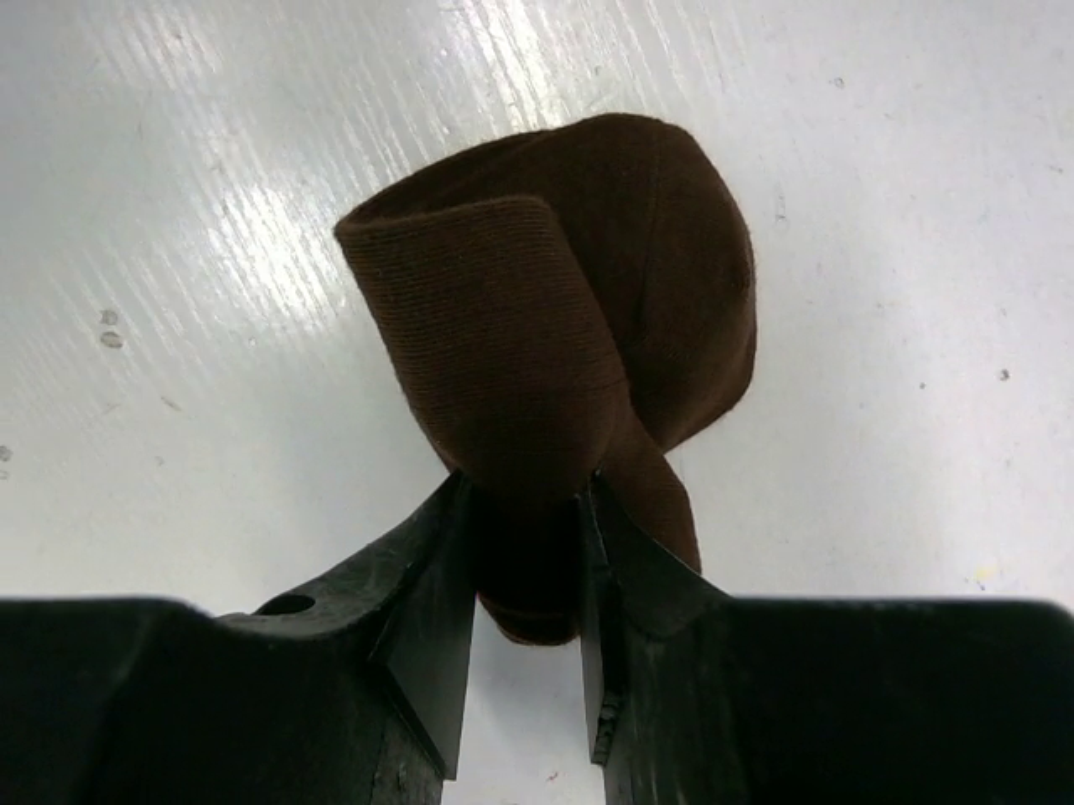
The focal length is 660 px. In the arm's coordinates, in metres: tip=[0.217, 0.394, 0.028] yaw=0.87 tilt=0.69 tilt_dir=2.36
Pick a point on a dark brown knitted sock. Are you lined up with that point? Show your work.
Dark brown knitted sock: at (557, 277)
Going straight down, the gripper lands at: (527, 481)
Gap right in the image: about 0.006 m
Gap up in the image: about 0.046 m
Image right, in the arm's axes = (cos(yaw), sin(yaw)) = (cos(0.87), sin(0.87)) = (0.645, 0.764)
Image up, in the arm's axes = (-sin(yaw), cos(yaw)) = (-0.764, 0.645)
Move = gap right * image right + gap up * image up = 0.006 * (0.645, 0.764) + 0.046 * (-0.764, 0.645) = (-0.031, 0.034) m
New position = tip + move = (0.217, 0.394) + (-0.031, 0.034) = (0.186, 0.428) m
Length of the move = sqrt((-0.031)^2 + 0.034^2) = 0.046 m
Lined up (within 0.02 m)? 0.046 >= 0.02, so no
